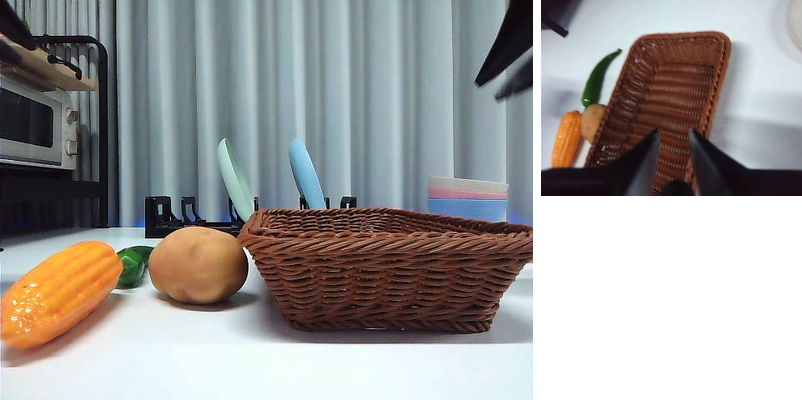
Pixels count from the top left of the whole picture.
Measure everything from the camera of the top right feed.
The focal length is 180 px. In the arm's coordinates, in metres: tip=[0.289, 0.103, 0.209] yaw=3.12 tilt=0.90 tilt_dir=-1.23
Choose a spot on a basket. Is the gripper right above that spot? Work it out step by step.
Basket: at (671, 102)
Where the gripper would land: (723, 167)
Offset right in the picture ≈ -0.084 m
Offset up in the picture ≈ 0.116 m
Picture right, in the arm's axes = (cos(yaw), sin(yaw)) = (cos(3.12), sin(3.12)) = (-1.000, 0.022)
Picture up, in the arm's axes = (-sin(yaw), cos(yaw)) = (-0.022, -1.000)
Move = offset right * picture right + offset up * picture up = -0.084 * (-1.000, 0.022) + 0.116 * (-0.022, -1.000) = (0.081, -0.118) m
New position = tip + move = (0.289, 0.103) + (0.081, -0.118) = (0.370, -0.015) m
Length of the move = sqrt(0.081^2 + (-0.118)^2) = 0.143 m
Lined up (within 0.02 m)? 0.143 >= 0.02, so no
